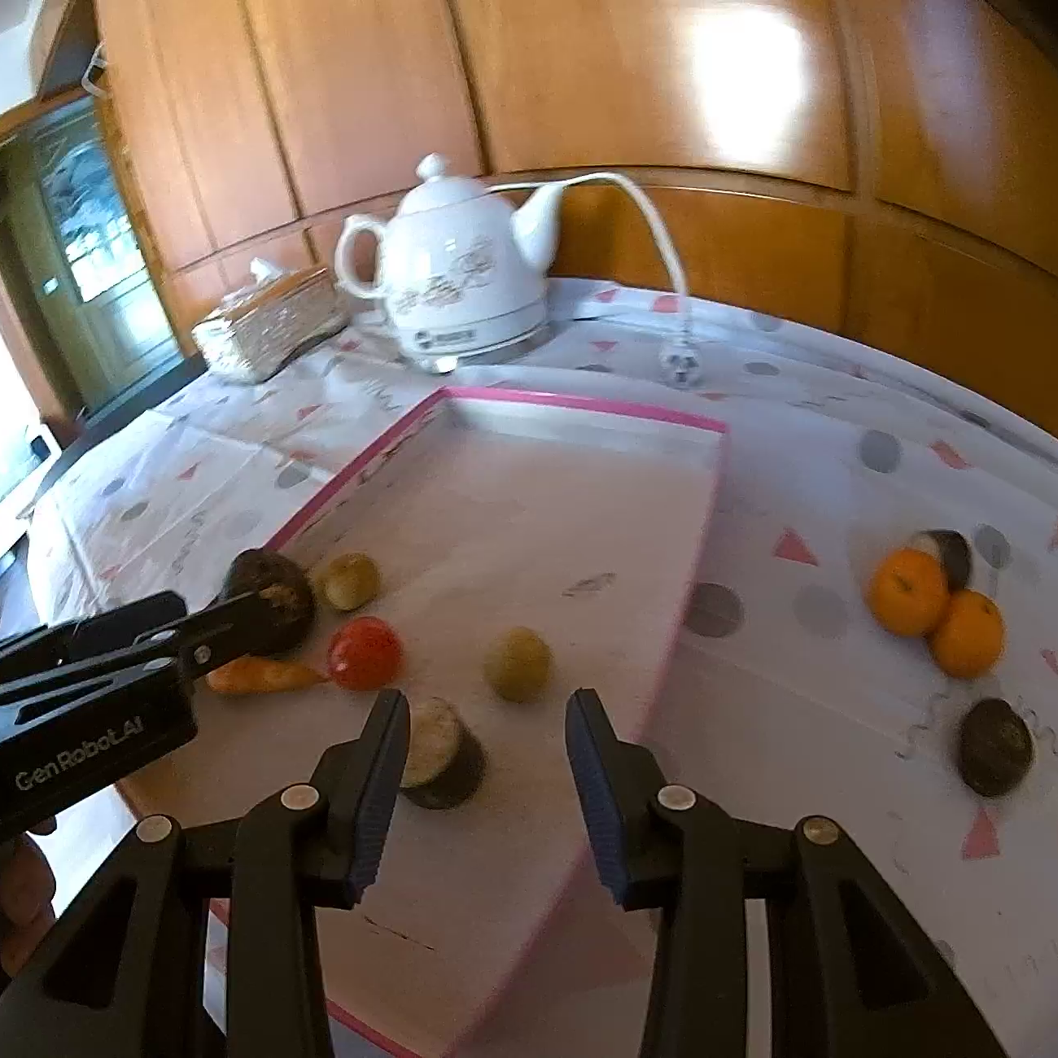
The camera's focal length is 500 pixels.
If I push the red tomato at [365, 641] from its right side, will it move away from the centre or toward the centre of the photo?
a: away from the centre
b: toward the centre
a
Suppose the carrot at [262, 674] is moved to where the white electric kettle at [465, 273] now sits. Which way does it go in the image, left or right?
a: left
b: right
b
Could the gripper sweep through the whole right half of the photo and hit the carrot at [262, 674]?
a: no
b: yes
a
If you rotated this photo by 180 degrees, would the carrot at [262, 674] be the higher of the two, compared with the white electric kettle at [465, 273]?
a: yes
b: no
a
